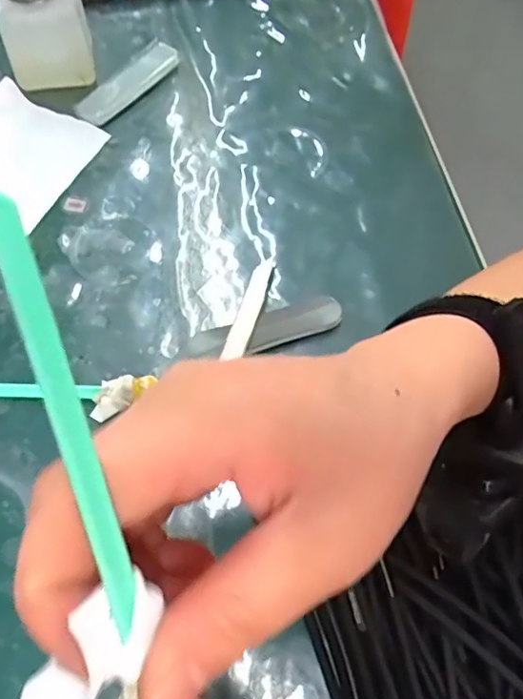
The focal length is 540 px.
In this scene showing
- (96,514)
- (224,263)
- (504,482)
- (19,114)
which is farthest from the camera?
(19,114)

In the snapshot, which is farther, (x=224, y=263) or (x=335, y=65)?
(x=335, y=65)

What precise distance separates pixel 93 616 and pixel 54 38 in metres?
0.361

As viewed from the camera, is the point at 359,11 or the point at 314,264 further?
the point at 359,11

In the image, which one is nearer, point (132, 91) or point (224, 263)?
point (224, 263)

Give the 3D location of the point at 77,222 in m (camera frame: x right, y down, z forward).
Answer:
(-0.110, -0.076, 0.323)

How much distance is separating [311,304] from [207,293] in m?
0.059

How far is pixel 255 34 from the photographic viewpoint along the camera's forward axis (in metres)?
0.412

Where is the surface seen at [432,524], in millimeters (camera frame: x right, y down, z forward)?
(67, 68, 215)

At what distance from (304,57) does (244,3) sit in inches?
3.05

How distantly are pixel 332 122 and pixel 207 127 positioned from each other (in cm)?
8.5

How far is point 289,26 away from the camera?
0.430 m

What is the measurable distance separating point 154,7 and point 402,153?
0.236 m

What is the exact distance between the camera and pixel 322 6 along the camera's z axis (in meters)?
0.427

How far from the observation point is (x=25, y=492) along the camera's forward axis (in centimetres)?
25.7

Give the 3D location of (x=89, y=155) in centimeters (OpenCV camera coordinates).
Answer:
(-11.0, -12.4, 34.5)

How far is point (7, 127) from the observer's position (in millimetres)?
350

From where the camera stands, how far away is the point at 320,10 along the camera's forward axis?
0.426 metres

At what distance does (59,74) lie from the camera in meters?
0.361

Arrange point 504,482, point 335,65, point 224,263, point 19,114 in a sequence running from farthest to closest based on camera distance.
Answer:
point 335,65 → point 19,114 → point 224,263 → point 504,482

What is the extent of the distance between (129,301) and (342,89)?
22.4 centimetres

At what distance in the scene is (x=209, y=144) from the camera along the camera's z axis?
0.358 m

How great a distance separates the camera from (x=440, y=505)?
0.211m
